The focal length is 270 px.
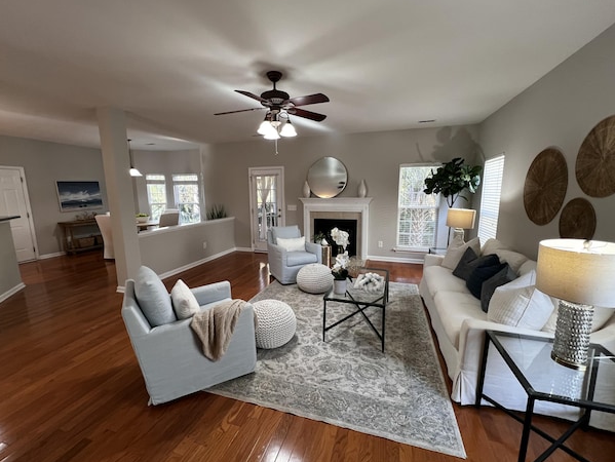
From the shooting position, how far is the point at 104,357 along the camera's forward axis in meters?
2.48

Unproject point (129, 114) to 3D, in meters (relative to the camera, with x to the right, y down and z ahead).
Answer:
(-2.58, -1.69, 3.96)

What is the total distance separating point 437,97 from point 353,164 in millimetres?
2356

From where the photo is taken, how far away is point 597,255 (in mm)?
1252

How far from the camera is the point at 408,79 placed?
282 centimetres

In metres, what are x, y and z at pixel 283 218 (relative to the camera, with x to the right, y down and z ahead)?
(-0.54, -0.29, 6.29)

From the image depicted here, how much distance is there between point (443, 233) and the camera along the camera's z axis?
5.30 meters

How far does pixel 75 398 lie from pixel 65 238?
6214mm

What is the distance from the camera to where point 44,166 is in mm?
6172

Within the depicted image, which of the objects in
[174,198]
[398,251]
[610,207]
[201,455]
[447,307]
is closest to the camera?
[201,455]

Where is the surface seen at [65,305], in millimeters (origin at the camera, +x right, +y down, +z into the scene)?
(-3237, 997, 3588)

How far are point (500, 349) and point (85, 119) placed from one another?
19.0ft

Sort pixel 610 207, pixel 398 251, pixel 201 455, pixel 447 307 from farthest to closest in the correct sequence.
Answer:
pixel 398 251, pixel 447 307, pixel 610 207, pixel 201 455

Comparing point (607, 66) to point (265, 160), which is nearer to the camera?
point (607, 66)

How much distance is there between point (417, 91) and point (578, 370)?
2.91m

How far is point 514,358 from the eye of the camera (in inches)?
62.9

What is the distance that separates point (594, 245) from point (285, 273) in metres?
3.36

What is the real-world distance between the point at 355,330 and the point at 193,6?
117 inches

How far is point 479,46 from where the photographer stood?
2.19m

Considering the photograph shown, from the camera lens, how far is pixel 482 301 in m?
2.41

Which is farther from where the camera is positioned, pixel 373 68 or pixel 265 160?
pixel 265 160

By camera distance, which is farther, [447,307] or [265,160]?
[265,160]

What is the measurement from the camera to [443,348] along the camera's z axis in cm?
245
